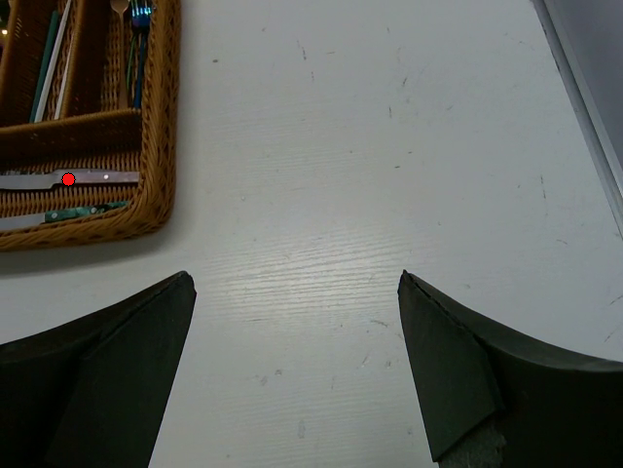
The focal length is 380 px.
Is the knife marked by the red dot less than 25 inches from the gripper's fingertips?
Yes.

